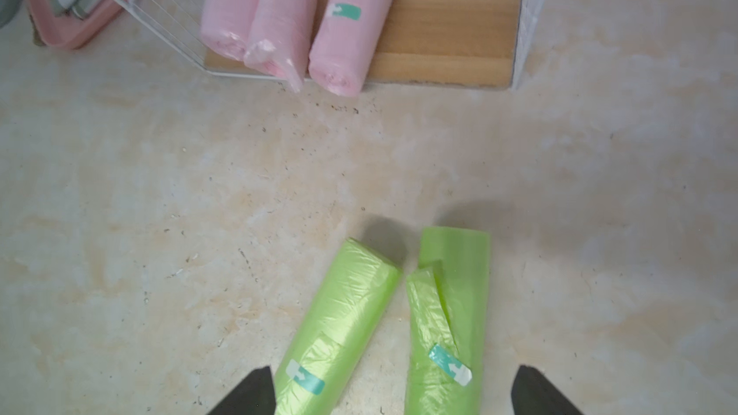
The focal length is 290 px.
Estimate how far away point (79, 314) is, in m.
0.29
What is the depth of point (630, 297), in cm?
20.9
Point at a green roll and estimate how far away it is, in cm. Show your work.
Location: (449, 283)
Edges: (411, 339), (483, 342)
Size in pixels = √((483 − 411)² + (342 − 339)²) = 72 px
Physical size ≈ 4.6 cm
Depth = focal length × physical size / size in pixels = 290 × 4.6 / 72 = 18.5 cm
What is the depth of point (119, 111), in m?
0.32
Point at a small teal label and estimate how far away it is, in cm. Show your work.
Location: (294, 370)
Edges: (287, 366), (322, 390)
Size in pixels = √((322 − 287)² + (390 − 366)²) = 42 px
Physical size ≈ 2.8 cm
Depth = focal length × physical size / size in pixels = 290 × 2.8 / 42 = 19.3 cm
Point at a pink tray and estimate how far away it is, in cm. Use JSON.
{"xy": [64, 31], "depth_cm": 34.4}
